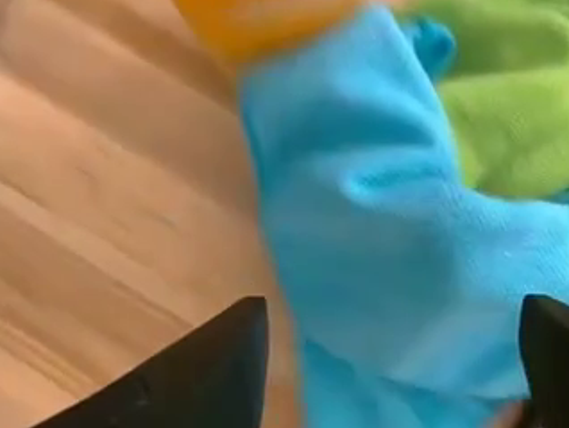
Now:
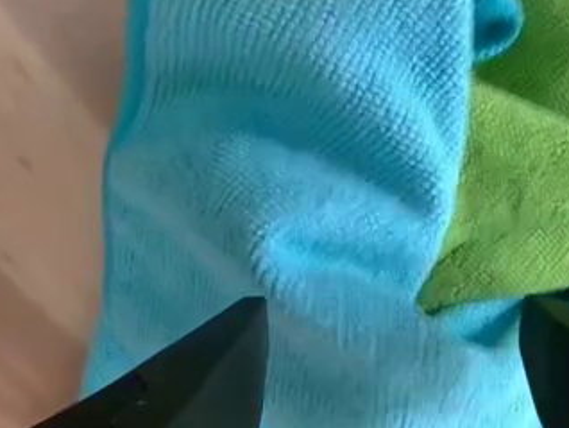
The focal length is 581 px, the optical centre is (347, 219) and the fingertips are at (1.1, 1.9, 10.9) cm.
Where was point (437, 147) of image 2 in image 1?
[421, 112]
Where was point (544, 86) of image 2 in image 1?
[490, 62]
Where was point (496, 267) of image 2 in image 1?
[521, 181]
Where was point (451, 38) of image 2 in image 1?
[401, 58]
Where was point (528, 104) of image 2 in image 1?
[482, 76]
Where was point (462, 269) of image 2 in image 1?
[498, 191]
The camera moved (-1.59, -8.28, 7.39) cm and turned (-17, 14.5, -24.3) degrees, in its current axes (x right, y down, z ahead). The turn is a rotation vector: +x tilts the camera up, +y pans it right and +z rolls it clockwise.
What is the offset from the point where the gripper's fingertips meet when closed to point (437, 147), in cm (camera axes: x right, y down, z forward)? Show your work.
Same point in image 1: (421, 112)
Lens distortion: small
Without the rotation = (421, 112) rotated by (17, -14.5, 24.3) degrees = (356, -62)
Shift in y = -62 − 147 = -209 px
Pixels from centre = -62 − 219 = -281 px
Depth = (focal length × move down − pixels from centre × move ahead) / shift = (581 × (-8.28) − (-281) × 7.39) / (-209) = (-4810.68 − (-2076.59)) / (-209) = -2734.09 / (-209) = 13.1 cm
Right of the camera = (x − centre x) × depth / focal length = (437 − 347) × 13.1 / 581 = 2.0 cm
Down from the camera = (y − centre y) × depth / focal length = (147 − 219) × 13.1 / 581 = -1.6 cm
Offset = (right, down, depth) − fingertips = (2.0, -1.6, 13.1) − (1.1, 1.9, 10.9) = (0.9, -3.5, 2.2) cm
Between the fingers? no
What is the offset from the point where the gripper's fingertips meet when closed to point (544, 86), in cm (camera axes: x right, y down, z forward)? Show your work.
Same point in image 1: (490, 62)
Lens distortion: small
Without the rotation = (490, 62) rotated by (17, -14.5, 24.3) degrees = (444, -77)
Shift in y = -77 − 86 = -163 px
Pixels from centre = -77 − 219 = -296 px
Depth = (focal length × move down − pixels from centre × move ahead) / shift = (581 × (-8.28) − (-296) × 7.39) / (-163) = (-4810.68 − (-2187.44)) / (-163) = -2623.24 / (-163) = 16.1 cm
Right of the camera = (x − centre x) × depth / focal length = (544 − 347) × 16.1 / 581 = 5.5 cm
Down from the camera = (y − centre y) × depth / focal length = (86 − 219) × 16.1 / 581 = -3.7 cm
Offset = (right, down, depth) − fingertips = (5.5, -3.7, 16.1) − (1.1, 1.9, 10.9) = (4.4, -5.6, 5.2) cm
Between the fingers? no
